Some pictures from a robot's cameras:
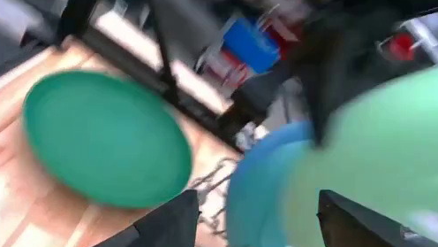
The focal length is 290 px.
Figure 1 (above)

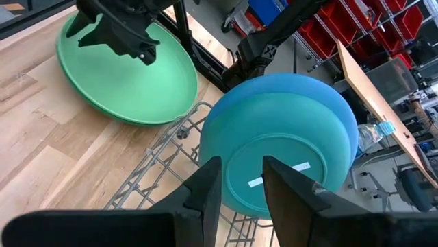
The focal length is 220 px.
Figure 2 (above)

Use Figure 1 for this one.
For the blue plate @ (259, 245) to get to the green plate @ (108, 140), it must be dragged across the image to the left.
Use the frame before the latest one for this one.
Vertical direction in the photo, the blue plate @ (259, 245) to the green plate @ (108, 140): up.
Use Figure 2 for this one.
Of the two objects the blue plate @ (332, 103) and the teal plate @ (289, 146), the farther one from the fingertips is the blue plate.
